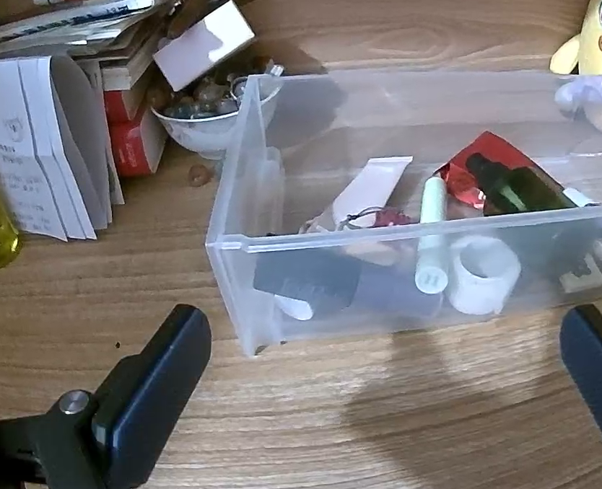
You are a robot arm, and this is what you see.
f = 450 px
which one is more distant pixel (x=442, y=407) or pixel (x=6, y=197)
pixel (x=6, y=197)
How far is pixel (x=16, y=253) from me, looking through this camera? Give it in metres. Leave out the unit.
0.288
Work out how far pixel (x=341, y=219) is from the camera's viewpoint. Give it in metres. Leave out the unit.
0.259
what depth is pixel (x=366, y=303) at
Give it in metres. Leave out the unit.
0.200
